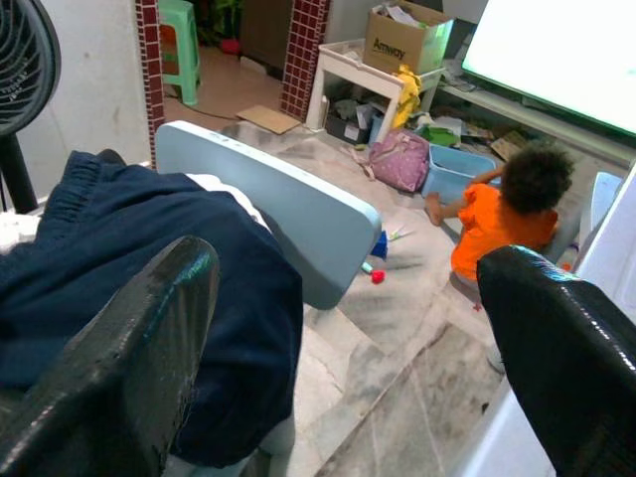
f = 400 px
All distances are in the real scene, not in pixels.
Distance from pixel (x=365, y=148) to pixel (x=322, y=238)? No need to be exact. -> 1285 mm
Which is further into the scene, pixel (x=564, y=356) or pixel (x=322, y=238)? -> Pixel (x=322, y=238)
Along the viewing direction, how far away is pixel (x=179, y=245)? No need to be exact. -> 90 mm
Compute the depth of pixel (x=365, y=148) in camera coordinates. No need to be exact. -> 1704 mm
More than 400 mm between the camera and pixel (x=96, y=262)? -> No
